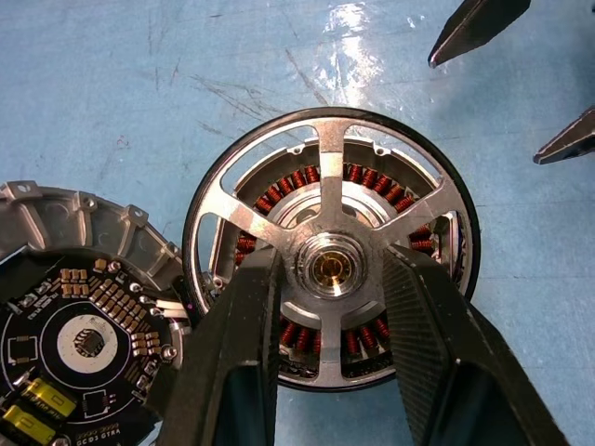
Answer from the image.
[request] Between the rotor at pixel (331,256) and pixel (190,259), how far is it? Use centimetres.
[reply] Around 4.8 cm.
